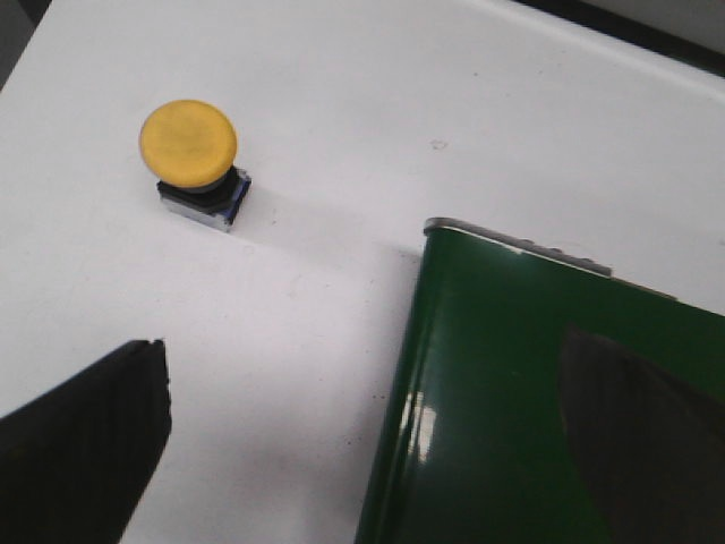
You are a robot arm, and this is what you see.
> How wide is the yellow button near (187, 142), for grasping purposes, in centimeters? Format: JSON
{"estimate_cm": 3.8}
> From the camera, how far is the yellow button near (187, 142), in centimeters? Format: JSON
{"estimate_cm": 22.6}
